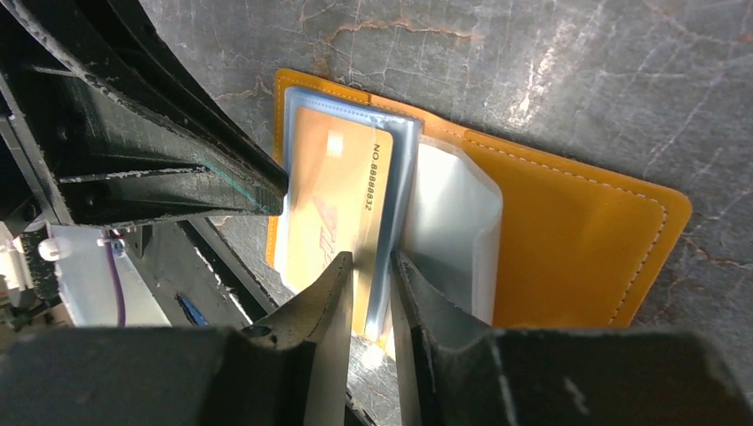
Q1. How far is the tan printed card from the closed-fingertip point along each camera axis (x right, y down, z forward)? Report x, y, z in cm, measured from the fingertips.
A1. (-1.2, -4.1, -0.1)

